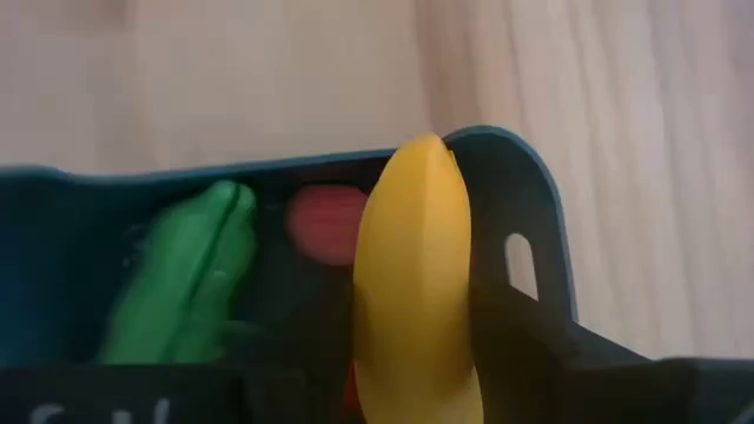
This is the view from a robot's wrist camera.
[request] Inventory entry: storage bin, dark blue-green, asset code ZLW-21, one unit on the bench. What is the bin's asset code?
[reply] The bin's asset code is ZLW-21.
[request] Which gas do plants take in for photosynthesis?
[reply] Carbon dioxide
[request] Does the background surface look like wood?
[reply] Yes, light wood grain
[request] How far in front of the tool tip does the tupperware at (x=517, y=187) sit along the tool axis, ignoring sideways offset? Report lengths in centimeters. Number only.
[reply] 2.7
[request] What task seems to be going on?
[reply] A gripper seems to be moving a long yellow object into or out of a bin.
[request] In the wrist camera's image, what's the vertical gap between the tupperware at (x=517, y=187) and the gripper's pointing direction? Report lengths in centimeters. Number only. Positive means down.
[reply] -1.9
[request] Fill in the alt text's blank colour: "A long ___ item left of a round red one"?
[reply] Green
